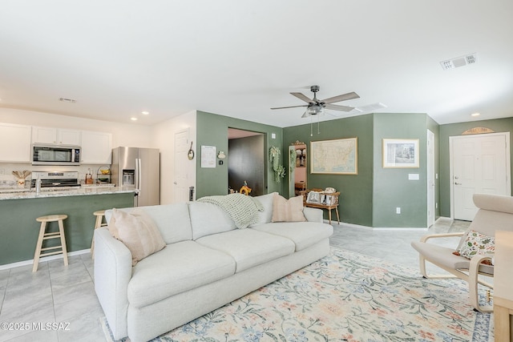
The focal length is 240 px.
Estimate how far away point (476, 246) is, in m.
2.32
